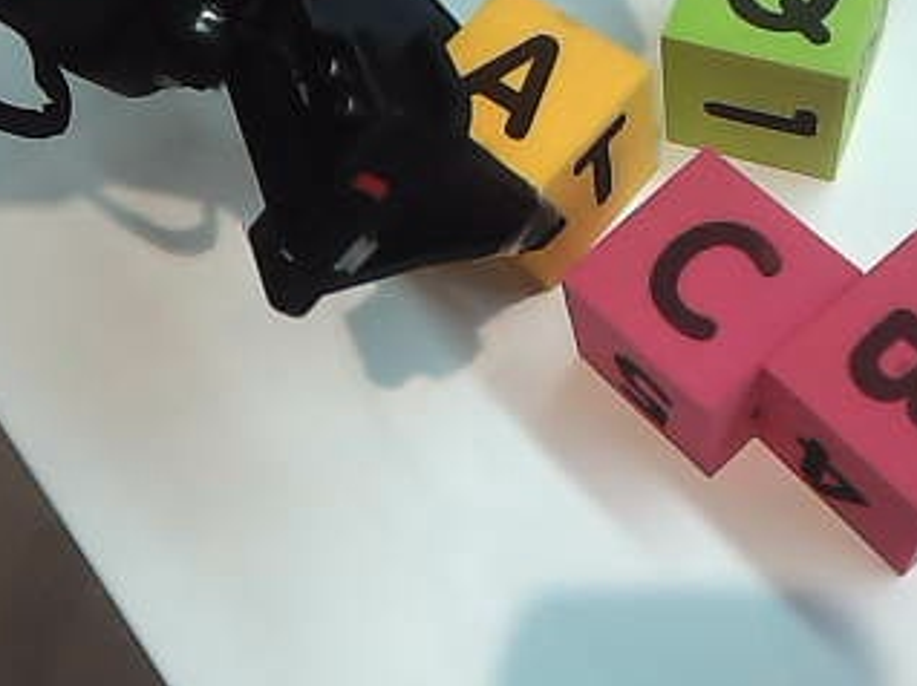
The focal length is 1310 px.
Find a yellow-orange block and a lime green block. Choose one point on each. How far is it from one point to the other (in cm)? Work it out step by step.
Yellow-orange block: at (560, 93), depth ≈ 33.8 cm
Lime green block: at (782, 1), depth ≈ 33.9 cm
Offset across the image ≈ 6.2 cm
Depth offset = 33.9 − 33.8 = 0.1 cm
Distance = √(offset across the image² + depth offset²) = √(6.2² + 0.1²) = 6.2 cm
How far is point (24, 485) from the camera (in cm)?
121.1
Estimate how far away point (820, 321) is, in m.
0.304
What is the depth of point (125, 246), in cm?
40.2
